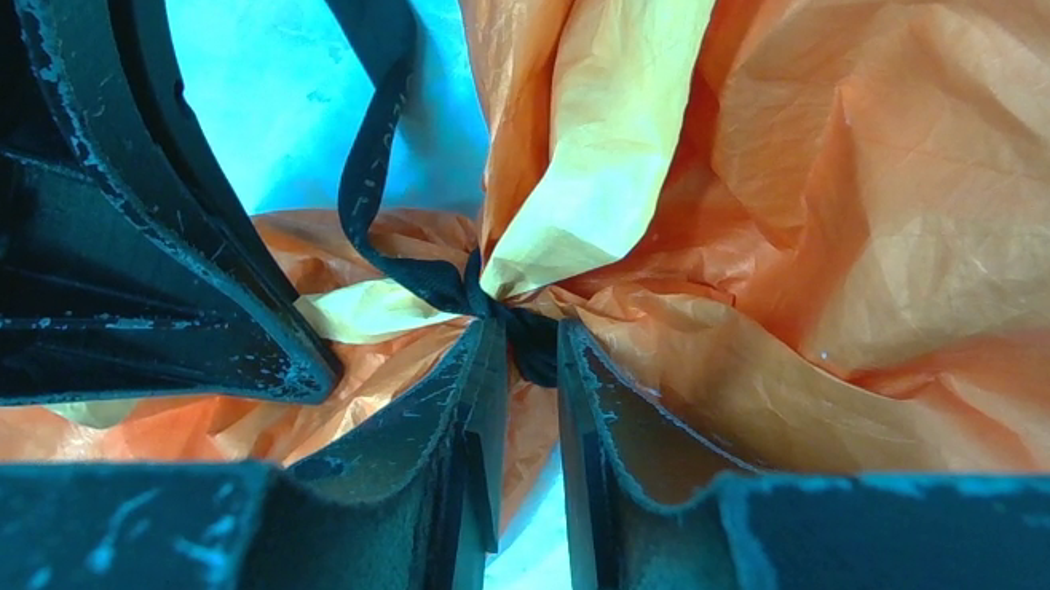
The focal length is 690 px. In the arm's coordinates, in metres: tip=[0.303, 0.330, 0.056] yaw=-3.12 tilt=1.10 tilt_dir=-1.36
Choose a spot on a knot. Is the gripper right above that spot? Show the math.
Knot: at (533, 330)
Going straight down, the gripper lands at: (531, 336)
Offset right in the image ≈ 0.000 m
Offset up in the image ≈ 0.001 m
Image right, in the arm's axes = (cos(yaw), sin(yaw)) = (cos(-3.12), sin(-3.12)) = (-1.000, -0.022)
Image up, in the arm's axes = (-sin(yaw), cos(yaw)) = (0.022, -1.000)
Move = offset right · image right + offset up · image up = 0.000 · (-1.000, -0.022) + 0.001 · (0.022, -1.000) = (0.000, -0.001) m
Goal = tip + move = (0.303, 0.330) + (0.000, -0.001) = (0.303, 0.329) m
Length of the move = √(0.000² + (-0.001)²) = 0.001 m
Lined up (within 0.02 m)? 0.001 < 0.02, so yes
